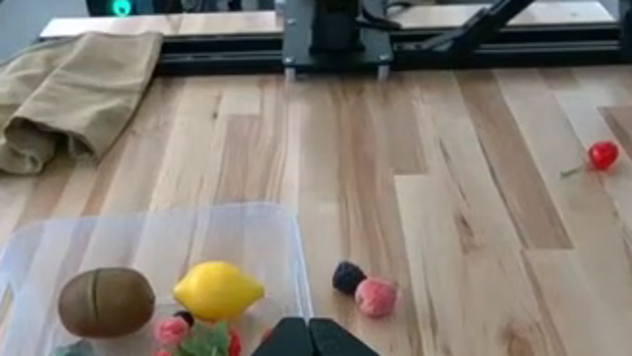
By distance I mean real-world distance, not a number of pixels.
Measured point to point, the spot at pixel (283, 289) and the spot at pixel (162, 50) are 46.3 centimetres apart.
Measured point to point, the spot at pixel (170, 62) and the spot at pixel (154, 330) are 44.0 centimetres apart.
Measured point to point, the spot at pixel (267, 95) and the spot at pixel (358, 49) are 12.7 centimetres apart.
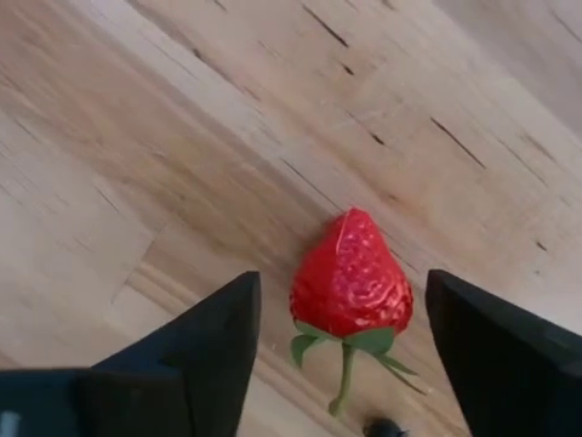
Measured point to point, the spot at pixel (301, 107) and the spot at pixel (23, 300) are 11.6 centimetres apart.
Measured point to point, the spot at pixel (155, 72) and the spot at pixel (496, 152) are 9.6 centimetres apart.
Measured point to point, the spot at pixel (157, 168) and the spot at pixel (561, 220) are 11.9 centimetres apart.
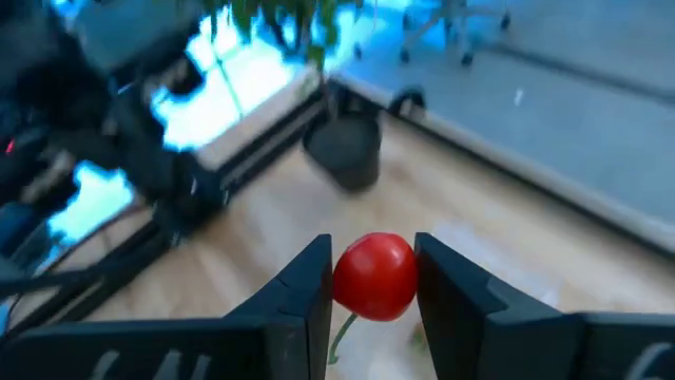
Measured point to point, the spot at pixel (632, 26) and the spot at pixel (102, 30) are 236.5 centimetres apart.
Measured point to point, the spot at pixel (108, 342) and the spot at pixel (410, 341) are 42.0 centimetres apart.
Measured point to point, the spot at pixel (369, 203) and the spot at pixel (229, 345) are 50.9 centimetres apart.
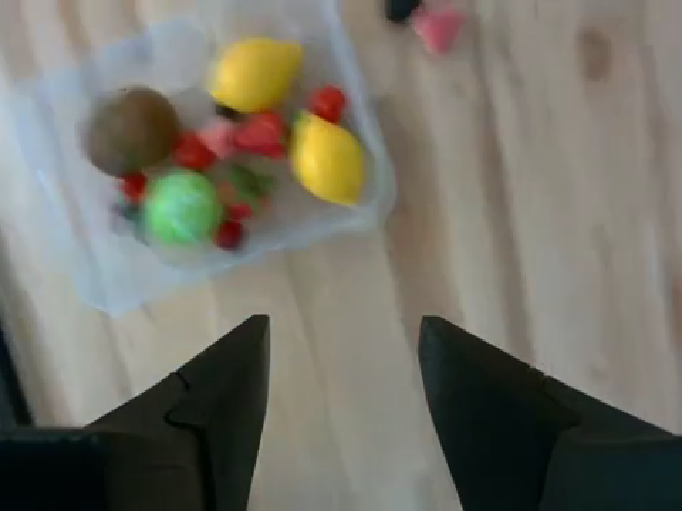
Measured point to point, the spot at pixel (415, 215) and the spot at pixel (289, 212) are 8.6 centimetres apart.
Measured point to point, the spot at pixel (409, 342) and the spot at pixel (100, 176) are 25.4 centimetres apart.
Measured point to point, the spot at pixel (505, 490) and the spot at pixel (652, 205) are 29.6 centimetres apart.
